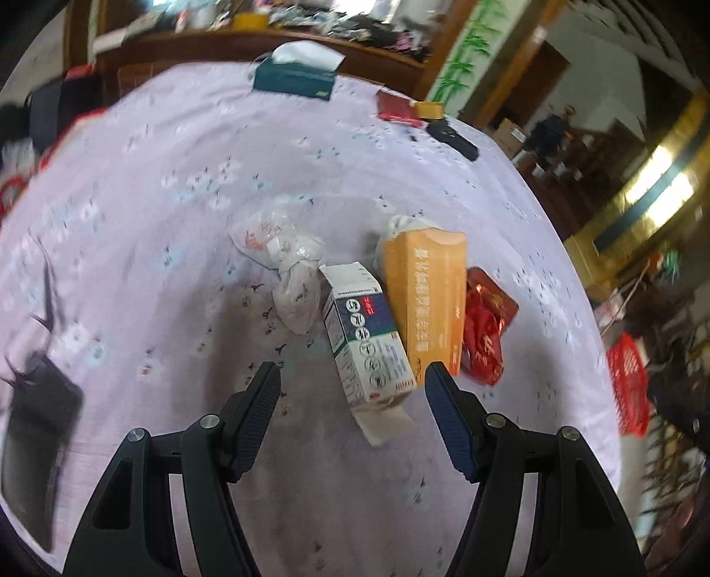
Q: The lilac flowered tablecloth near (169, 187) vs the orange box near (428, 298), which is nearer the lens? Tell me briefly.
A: The closer one is the orange box.
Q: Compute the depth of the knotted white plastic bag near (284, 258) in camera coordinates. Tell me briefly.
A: Somewhere near 0.180 m.
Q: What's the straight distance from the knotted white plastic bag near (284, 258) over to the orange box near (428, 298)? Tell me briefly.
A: The distance is about 0.100 m.
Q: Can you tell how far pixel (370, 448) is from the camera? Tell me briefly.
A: Estimated at 0.161 m.
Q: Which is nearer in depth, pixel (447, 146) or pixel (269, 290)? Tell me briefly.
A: The nearer one is pixel (269, 290).
